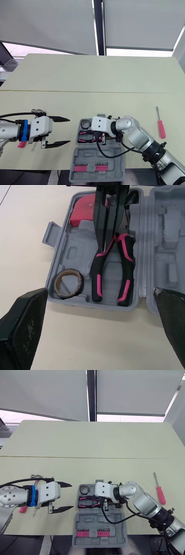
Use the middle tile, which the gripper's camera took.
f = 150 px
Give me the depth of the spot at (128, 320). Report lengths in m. Maybe 0.183 metres.
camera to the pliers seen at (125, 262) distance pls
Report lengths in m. It's about 0.197 metres away.
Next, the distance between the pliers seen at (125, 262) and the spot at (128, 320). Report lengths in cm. I'd say 7.2 centimetres.
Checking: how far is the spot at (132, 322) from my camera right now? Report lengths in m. Close to 0.181 metres.
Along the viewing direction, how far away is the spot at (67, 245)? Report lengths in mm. Depth: 239 millimetres.
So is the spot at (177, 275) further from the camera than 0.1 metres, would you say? Yes
